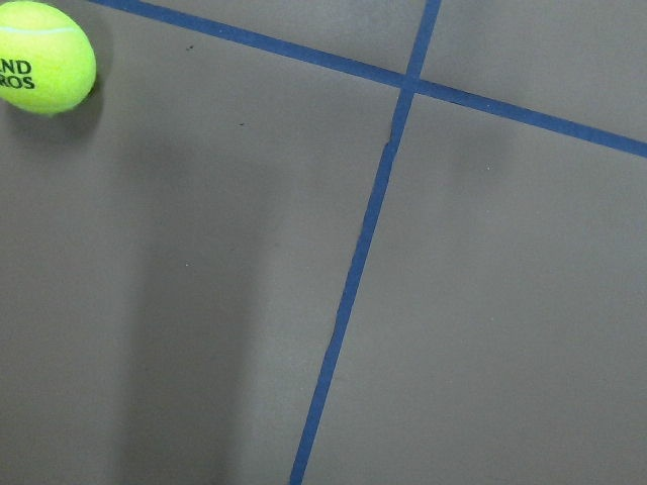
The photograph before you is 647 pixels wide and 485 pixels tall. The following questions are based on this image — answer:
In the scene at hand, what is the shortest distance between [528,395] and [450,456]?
76mm

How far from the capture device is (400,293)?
1.150ft

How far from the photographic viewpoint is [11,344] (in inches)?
14.03

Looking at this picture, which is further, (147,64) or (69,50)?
(147,64)

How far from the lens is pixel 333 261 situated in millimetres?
349

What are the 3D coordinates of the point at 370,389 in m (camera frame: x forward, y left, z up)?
(0.357, -0.035, -0.114)

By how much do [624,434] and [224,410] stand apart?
1.013 feet

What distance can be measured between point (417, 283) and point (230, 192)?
154 millimetres

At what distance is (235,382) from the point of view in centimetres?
35.8

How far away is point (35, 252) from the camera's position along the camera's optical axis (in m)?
0.350

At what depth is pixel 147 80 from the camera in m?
0.338

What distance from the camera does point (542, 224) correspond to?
34.5 centimetres

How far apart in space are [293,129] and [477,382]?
235mm

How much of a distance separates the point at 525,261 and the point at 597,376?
10.6 cm

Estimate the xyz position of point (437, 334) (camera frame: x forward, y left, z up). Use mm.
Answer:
(353, -85, -71)

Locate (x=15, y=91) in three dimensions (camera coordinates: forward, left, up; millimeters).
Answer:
(288, 191, 93)

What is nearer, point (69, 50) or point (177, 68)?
point (69, 50)

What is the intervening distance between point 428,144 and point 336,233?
0.093 metres

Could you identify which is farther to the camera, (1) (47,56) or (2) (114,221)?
(2) (114,221)

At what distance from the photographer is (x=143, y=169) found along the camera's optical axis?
0.344 metres

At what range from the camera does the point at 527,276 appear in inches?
13.73
